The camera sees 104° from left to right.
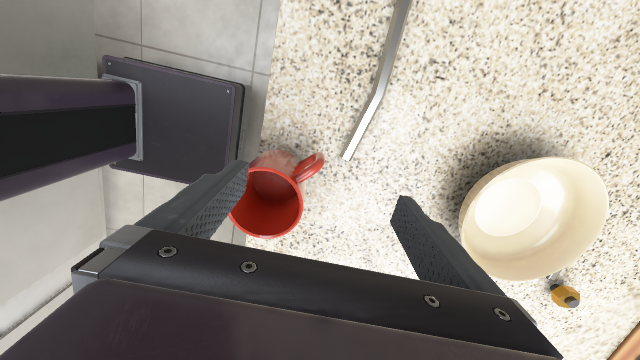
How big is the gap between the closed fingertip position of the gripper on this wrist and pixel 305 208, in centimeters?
19.8

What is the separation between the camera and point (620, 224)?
38.2 centimetres

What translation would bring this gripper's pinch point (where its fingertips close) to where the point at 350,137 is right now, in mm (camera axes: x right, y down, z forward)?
(39, -67, 150)

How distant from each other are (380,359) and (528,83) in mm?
400

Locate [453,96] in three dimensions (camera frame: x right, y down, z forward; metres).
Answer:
(0.172, -0.108, 0.324)

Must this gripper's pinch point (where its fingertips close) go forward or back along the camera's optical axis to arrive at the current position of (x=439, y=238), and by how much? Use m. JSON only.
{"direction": "back", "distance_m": 0.056}

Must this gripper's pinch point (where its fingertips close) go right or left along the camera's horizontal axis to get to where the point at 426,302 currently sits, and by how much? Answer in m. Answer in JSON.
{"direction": "right", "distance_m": 0.027}

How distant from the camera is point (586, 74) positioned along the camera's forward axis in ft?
1.03

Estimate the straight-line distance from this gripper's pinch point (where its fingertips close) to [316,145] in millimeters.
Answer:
172

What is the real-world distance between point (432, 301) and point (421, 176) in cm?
31.6

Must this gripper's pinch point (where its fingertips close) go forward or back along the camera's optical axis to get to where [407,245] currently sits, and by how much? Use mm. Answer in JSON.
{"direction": "back", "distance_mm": 30}

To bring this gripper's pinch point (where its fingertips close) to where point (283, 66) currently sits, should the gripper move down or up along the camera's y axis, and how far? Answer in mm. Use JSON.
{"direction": "up", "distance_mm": 152}

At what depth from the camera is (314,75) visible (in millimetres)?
318

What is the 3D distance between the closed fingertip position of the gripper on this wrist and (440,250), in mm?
89

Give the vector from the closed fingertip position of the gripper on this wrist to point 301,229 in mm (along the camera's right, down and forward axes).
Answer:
(-31, 67, 206)

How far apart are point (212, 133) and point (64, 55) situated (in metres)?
0.56

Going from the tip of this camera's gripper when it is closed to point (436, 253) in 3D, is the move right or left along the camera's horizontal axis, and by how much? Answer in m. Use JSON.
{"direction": "right", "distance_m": 0.056}

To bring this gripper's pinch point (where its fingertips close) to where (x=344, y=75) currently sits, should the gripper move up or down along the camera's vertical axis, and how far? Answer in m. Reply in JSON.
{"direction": "up", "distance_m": 0.142}

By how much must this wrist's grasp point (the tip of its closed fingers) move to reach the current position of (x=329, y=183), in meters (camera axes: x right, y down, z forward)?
(0.012, -0.005, 0.180)

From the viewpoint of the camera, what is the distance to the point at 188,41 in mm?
1003
